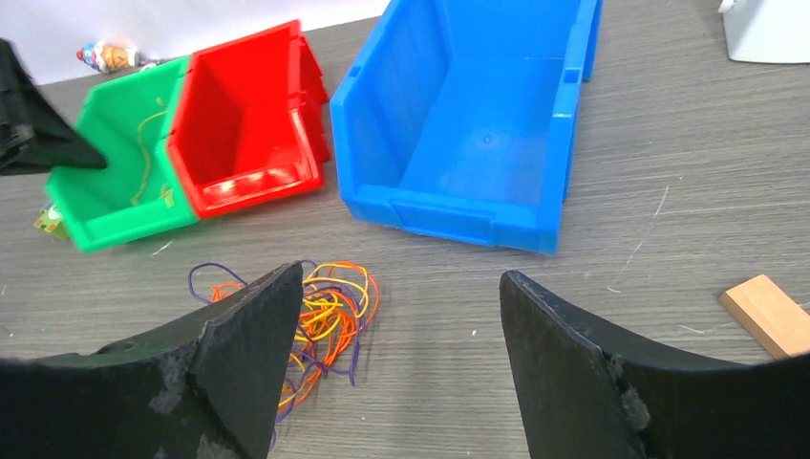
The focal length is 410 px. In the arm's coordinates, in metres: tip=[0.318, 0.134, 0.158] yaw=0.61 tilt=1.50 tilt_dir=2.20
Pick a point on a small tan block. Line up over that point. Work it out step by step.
Small tan block: pixel (775, 319)
Where the gripper would land: (464, 382)
Gap right in the picture ≈ 0.176 m
Gap up in the picture ≈ 0.018 m
Picture right, in the arm's axes = (cos(yaw), sin(yaw)) = (cos(0.61), sin(0.61)) = (0.820, 0.573)
Picture up, in the arm's axes = (-sin(yaw), cos(yaw)) = (-0.573, 0.820)
Move = gap right × picture right + gap up × picture up = 0.176 × (0.820, 0.573) + 0.018 × (-0.573, 0.820) = (0.134, 0.116) m
Goal = tip + move = (0.318, 0.134) + (0.134, 0.116) = (0.452, 0.250) m
Distance to move = √(0.134² + 0.116²) = 0.177 m
Lined up before the move (within 0.02 m)? 0.177 ≥ 0.02, so no
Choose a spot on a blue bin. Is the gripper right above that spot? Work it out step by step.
Blue bin: pixel (454, 105)
Where the gripper would land: (464, 382)
Gap right in the picture ≈ 0.012 m, after correcting for the viewing angle (in raw pixels, the point is left of the landing spot)
Gap up in the picture ≈ 0.254 m
Picture right, in the arm's axes = (cos(yaw), sin(yaw)) = (cos(0.61), sin(0.61)) = (0.820, 0.573)
Picture up, in the arm's axes = (-sin(yaw), cos(yaw)) = (-0.573, 0.820)
Move = gap right × picture right + gap up × picture up = 0.012 × (0.820, 0.573) + 0.254 × (-0.573, 0.820) = (-0.136, 0.215) m
Goal = tip + move = (0.318, 0.134) + (-0.136, 0.215) = (0.182, 0.349) m
Distance to move = √((-0.136)² + 0.215²) = 0.254 m
Lined up (within 0.02 m)? 0.254 ≥ 0.02, so no
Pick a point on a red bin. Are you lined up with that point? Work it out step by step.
Red bin: pixel (248, 150)
Where the gripper would land: (464, 382)
Gap right in the picture ≈ -0.209 m
Gap up in the picture ≈ 0.250 m
Picture right, in the arm's axes = (cos(yaw), sin(yaw)) = (cos(0.61), sin(0.61)) = (0.820, 0.573)
Picture up, in the arm's axes = (-sin(yaw), cos(yaw)) = (-0.573, 0.820)
Move = gap right × picture right + gap up × picture up = -0.209 × (0.820, 0.573) + 0.250 × (-0.573, 0.820) = (-0.315, 0.085) m
Goal = tip + move = (0.318, 0.134) + (-0.315, 0.085) = (0.003, 0.219) m
Distance to move = √((-0.315)² + 0.085²) = 0.326 m
Lined up (within 0.02 m)? 0.326 ≥ 0.02, so no
